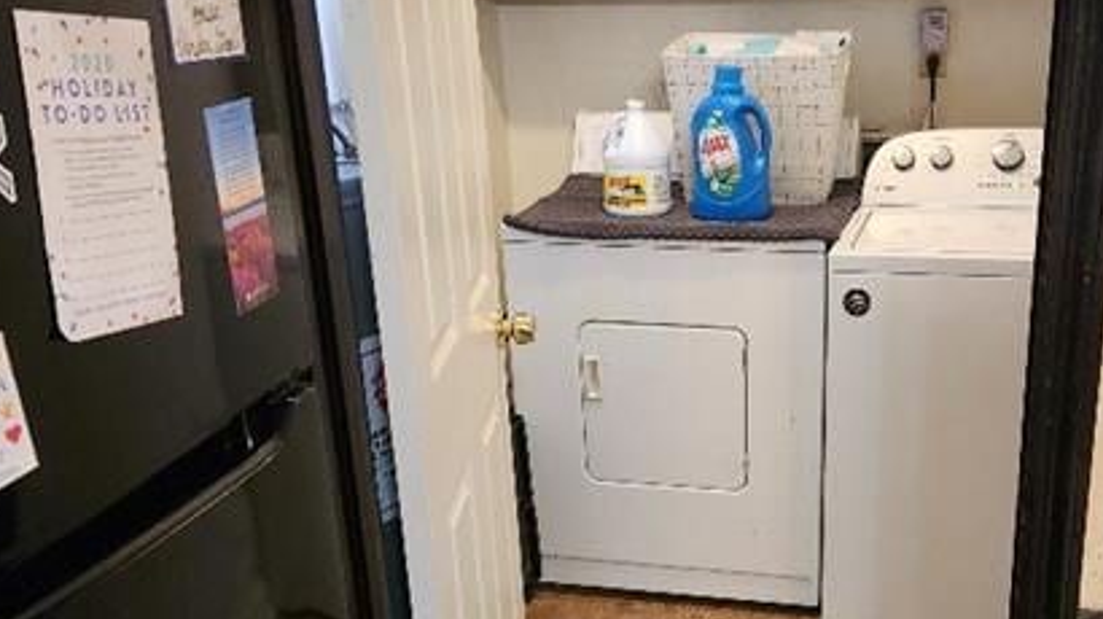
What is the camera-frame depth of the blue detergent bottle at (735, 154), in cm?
285.2
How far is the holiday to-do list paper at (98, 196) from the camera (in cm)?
96.7
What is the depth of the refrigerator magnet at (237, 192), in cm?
117.2
